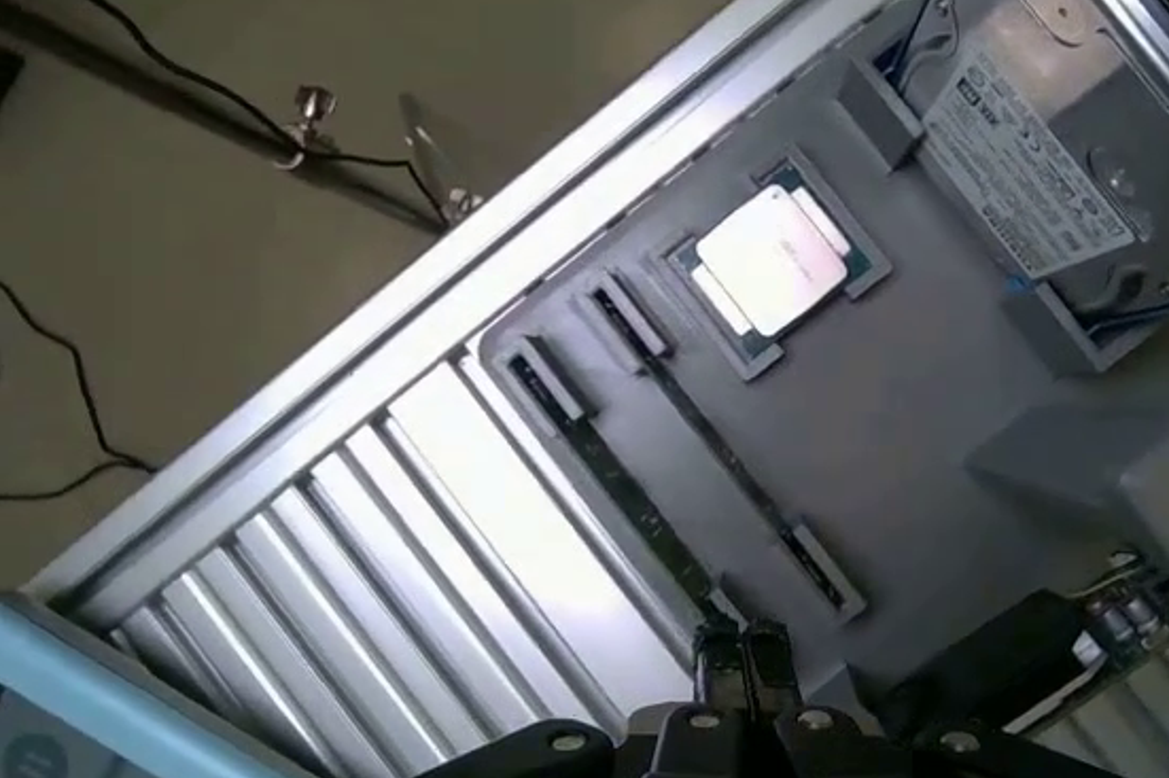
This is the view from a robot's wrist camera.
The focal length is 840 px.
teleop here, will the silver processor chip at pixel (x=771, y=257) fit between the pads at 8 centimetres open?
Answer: Yes.
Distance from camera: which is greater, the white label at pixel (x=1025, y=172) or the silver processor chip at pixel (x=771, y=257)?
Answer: The silver processor chip.
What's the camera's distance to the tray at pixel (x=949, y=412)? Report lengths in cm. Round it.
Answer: Approx. 30 centimetres.
